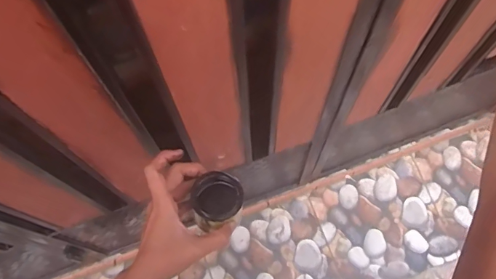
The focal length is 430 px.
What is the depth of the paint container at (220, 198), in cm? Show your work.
Edge pixels: (211, 171), (210, 231)
Actual size ≈ 7.0 cm
Apparent size = √((211 − 210)² + (231 − 171)²) = 60 px
Depth = focal length × actual size ÷ apparent size = 430 × 7.0 ÷ 60 = 50.2 cm
